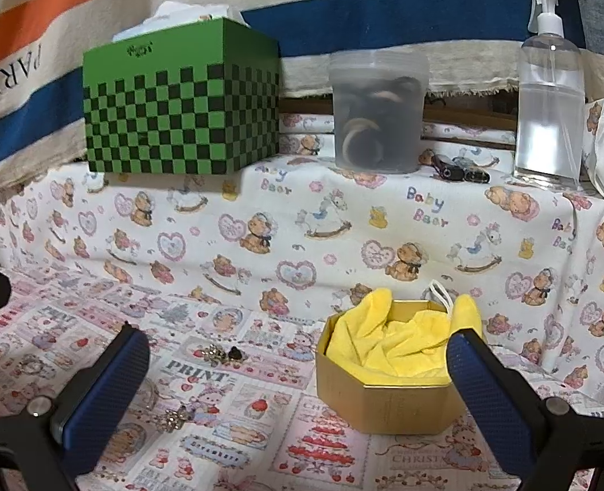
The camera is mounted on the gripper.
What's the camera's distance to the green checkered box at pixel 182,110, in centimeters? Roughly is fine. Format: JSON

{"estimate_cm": 27}

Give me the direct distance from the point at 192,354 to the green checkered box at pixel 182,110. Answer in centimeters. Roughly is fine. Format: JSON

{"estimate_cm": 21}

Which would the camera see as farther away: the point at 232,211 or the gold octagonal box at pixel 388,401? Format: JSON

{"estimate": "point at 232,211"}

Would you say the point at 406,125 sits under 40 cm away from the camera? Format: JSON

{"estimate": true}

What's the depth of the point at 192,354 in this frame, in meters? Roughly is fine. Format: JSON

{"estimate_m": 0.28}

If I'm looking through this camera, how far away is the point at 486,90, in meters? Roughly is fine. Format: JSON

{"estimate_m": 0.29}

